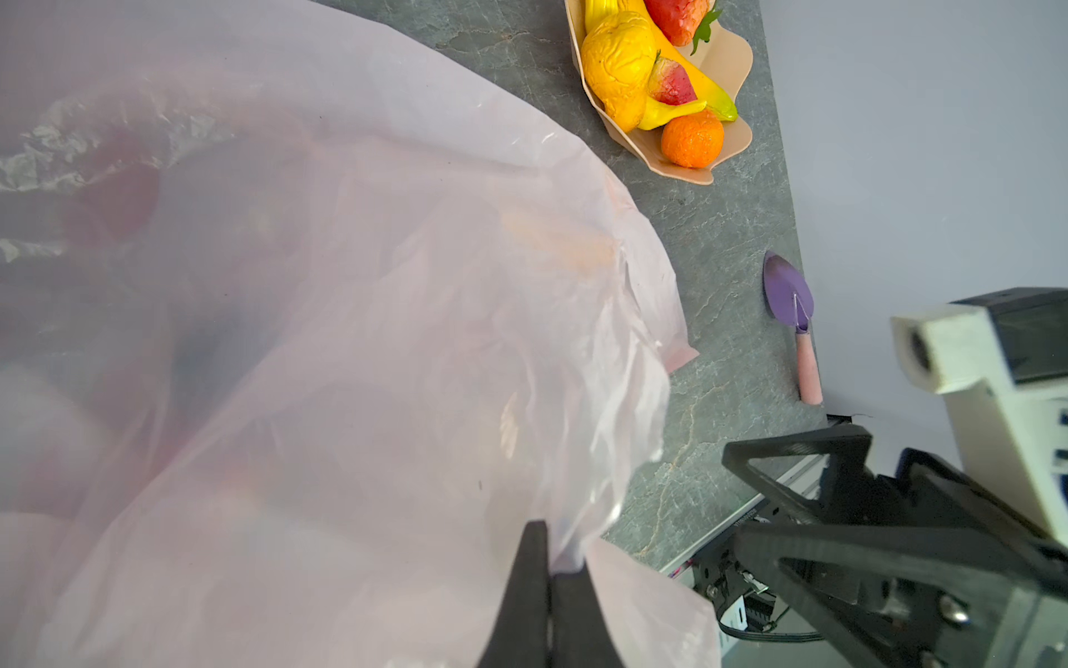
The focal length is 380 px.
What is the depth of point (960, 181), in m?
0.467
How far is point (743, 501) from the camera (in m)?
0.464
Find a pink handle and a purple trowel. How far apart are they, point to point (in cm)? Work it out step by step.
Pink handle: pixel (806, 355), depth: about 54.5 cm
Purple trowel: pixel (787, 293), depth: about 53.1 cm
Difference in the image plane: about 9.2 cm
Depth difference = 54.5 - 53.1 = 1.4 cm
Distance = sqrt(difference in the image plane^2 + depth difference^2) = sqrt(9.2^2 + 1.4^2) = 9.3 cm
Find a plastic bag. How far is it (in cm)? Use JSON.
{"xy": [235, 260], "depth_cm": 20.8}
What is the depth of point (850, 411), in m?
0.622
